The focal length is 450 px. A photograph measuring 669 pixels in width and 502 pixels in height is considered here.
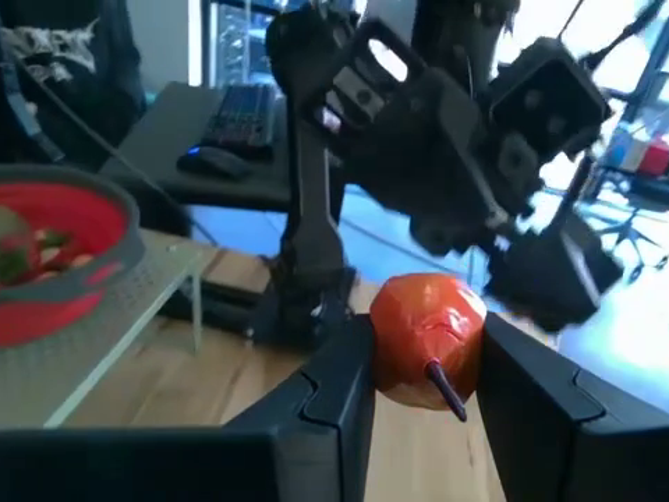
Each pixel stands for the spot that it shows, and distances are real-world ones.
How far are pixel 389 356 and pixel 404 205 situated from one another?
0.350 feet

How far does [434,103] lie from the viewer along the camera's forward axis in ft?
0.590

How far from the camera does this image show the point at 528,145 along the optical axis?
215mm

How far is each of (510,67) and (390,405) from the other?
1.503 ft

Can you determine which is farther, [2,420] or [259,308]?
[259,308]

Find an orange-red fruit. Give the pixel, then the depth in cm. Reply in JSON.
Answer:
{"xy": [427, 339], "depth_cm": 8.5}

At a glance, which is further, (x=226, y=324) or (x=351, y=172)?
(x=226, y=324)

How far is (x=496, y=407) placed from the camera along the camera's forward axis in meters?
0.082

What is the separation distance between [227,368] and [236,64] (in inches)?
138.65

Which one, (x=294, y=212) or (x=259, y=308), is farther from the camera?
(x=259, y=308)

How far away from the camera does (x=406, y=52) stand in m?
0.192

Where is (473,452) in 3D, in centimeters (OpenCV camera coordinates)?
(16.7, 24.2, 52.5)

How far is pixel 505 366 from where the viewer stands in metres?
0.078

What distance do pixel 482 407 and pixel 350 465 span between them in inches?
1.44

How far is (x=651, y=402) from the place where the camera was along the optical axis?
1815mm

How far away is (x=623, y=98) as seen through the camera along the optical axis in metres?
3.095

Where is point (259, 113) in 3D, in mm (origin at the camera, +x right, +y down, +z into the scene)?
(-176, -331, 1114)

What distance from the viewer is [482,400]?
0.091 m
